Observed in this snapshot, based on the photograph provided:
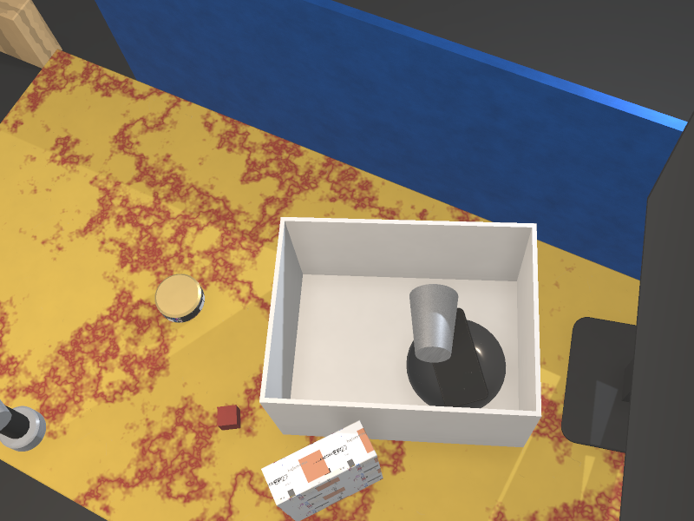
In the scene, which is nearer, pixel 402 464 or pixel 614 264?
pixel 402 464

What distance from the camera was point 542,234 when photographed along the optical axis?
1.779 meters

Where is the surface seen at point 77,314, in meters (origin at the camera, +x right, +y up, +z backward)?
(-0.496, -0.100, -1.492)

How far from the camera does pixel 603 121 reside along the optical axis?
1.347m

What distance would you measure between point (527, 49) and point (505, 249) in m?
1.433

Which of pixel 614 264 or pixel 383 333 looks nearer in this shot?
pixel 383 333

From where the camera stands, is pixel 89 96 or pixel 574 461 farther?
pixel 89 96

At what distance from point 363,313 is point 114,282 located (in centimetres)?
47.4

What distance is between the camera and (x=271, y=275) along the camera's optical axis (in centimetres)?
149.1

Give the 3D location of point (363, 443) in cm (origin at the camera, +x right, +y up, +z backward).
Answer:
(2.4, -25.9, -114.6)

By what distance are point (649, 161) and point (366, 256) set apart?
1.671ft

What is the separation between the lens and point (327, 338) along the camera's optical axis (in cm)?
142.9

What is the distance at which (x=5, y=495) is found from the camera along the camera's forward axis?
2.127m

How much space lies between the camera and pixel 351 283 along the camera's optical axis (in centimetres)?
146.8

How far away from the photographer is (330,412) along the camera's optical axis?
3.917 feet

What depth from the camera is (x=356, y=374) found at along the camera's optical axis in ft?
4.586

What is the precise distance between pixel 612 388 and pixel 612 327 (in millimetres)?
107
